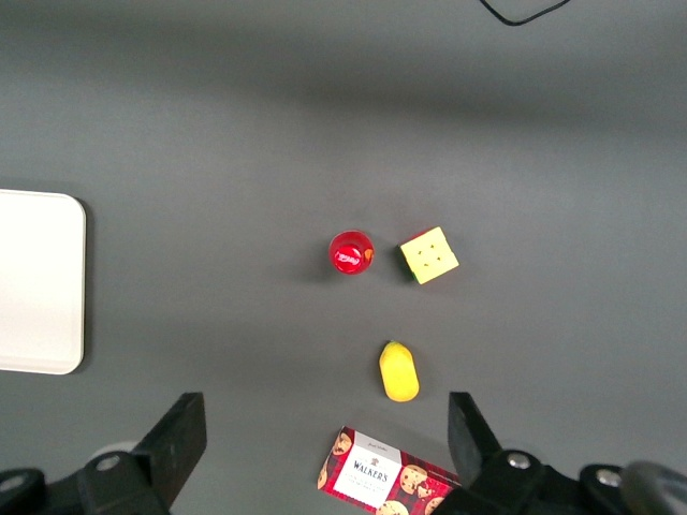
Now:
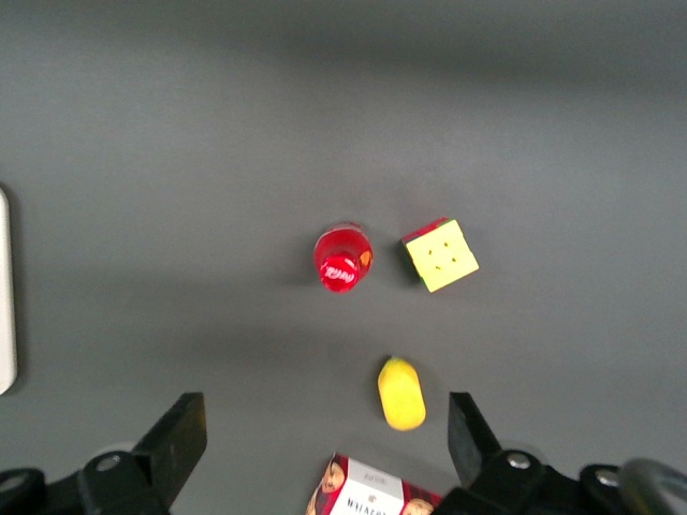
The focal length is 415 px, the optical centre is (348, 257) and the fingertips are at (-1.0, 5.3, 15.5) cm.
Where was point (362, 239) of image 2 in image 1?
[365, 240]
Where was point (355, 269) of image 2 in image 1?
[360, 263]
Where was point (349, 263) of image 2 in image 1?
[355, 257]
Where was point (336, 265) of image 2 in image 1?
[344, 259]
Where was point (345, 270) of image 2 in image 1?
[351, 263]
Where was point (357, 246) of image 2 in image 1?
[362, 244]
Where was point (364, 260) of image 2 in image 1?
[367, 255]
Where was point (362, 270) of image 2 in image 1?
[365, 264]
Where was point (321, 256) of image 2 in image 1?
[332, 255]
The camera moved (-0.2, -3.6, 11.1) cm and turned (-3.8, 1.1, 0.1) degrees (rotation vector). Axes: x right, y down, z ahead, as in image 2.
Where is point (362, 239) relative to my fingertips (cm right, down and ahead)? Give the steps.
In image 1: (365, 240)
Lens distortion: small
With the camera's turn undone = (365, 240) rotated by (3.8, -1.1, -0.1) degrees = (357, 212)
Parallax in y = 212 − 239 = -27 px
Pixels from centre = 212 − 257 = -45 px
Depth = (focal length × move down − pixels from centre × move ahead) ÷ parallax = (415 × (-3.6) − (-45) × 11.1) ÷ (-27) = (-1494 − (-499.5)) ÷ (-27) = -994.5 ÷ (-27) = 36.8 cm
Right of the camera = (x − centre x) × depth ÷ focal length = (362 − 348) × 36.8 ÷ 415 = 1.2 cm
Down from the camera = (y − centre y) × depth ÷ focal length = (239 − 257) × 36.8 ÷ 415 = -1.6 cm
Offset = (right, down, depth) − fingertips = (1.2, -1.6, 36.8) − (-1.0, 5.3, 15.5) = (2.2, -6.9, 21.3) cm
Is that point where the fingertips would close? no
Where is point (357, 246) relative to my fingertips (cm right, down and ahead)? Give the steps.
In image 1: (362, 244)
Lens distortion: small
With the camera's turn undone = (362, 244) rotated by (3.8, -1.1, -0.1) degrees = (354, 216)
Parallax in y = 216 − 246 = -30 px
Pixels from centre = 216 − 257 = -41 px
Depth = (focal length × move down − pixels from centre × move ahead) ÷ parallax = (415 × (-3.6) − (-41) × 11.1) ÷ (-30) = (-1494 − (-455.1)) ÷ (-30) = -1038.9 ÷ (-30) = 34.6 cm
Right of the camera = (x − centre x) × depth ÷ focal length = (357 − 348) × 34.6 ÷ 415 = 0.8 cm
Down from the camera = (y − centre y) × depth ÷ focal length = (246 − 257) × 34.6 ÷ 415 = -0.9 cm
Offset = (right, down, depth) − fingertips = (0.8, -0.9, 34.6) − (-1.0, 5.3, 15.5) = (1.8, -6.2, 19.1) cm
Is that point where the fingertips would close? no
